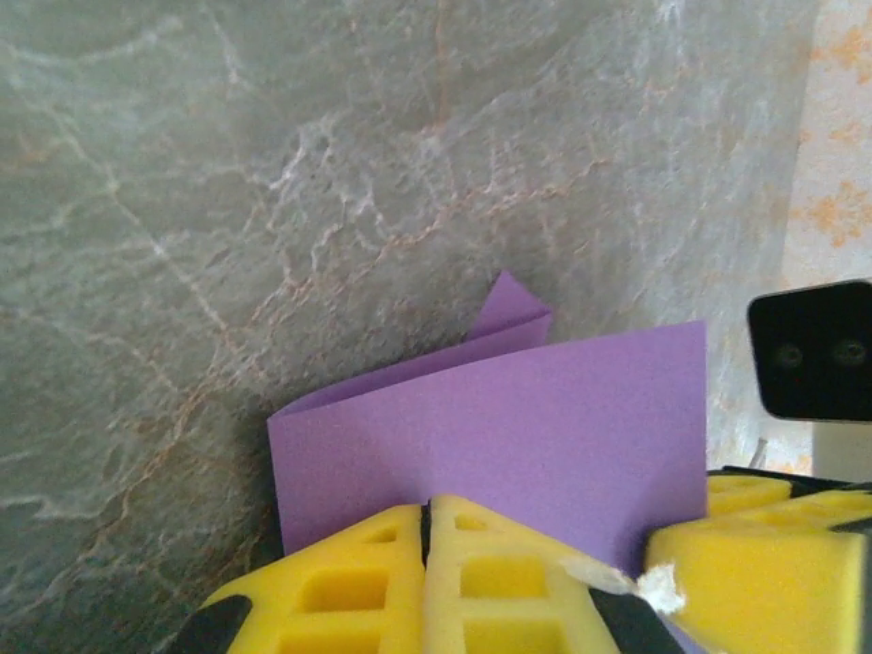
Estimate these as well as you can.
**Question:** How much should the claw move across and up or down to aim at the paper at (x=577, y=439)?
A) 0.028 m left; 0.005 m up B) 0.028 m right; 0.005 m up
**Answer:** B

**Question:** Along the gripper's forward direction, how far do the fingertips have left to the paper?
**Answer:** 0.019 m.

